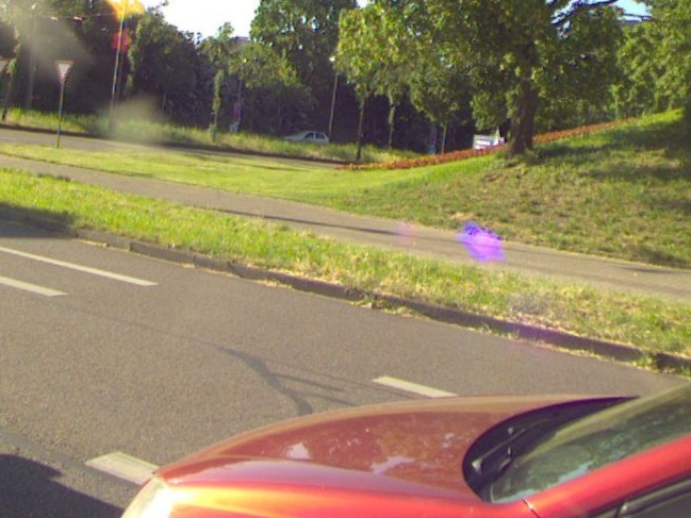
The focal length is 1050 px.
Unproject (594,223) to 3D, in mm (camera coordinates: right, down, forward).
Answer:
(4466, -650, 19530)

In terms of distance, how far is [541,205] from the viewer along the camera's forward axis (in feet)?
69.6

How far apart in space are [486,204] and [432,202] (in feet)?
5.49

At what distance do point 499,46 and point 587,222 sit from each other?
15.8ft

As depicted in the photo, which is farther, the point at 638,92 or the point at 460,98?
the point at 638,92

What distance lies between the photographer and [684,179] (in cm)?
2092

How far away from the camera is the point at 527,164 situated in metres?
24.3

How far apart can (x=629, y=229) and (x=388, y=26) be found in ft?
20.3

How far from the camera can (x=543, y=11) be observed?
20222mm

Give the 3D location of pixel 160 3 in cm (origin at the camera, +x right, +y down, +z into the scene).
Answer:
(-1104, -1463, 6088)

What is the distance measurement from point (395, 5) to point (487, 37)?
2256mm

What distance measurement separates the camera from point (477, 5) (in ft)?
72.2

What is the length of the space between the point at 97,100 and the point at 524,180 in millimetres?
59812

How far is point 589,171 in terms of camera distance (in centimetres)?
2250

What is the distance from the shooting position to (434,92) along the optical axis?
41480 millimetres

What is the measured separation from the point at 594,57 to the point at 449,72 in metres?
21.1

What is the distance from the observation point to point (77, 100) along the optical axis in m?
76.3

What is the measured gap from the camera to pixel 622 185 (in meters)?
21.2

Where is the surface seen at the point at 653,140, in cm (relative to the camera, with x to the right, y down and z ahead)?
(670, -254, 2359)
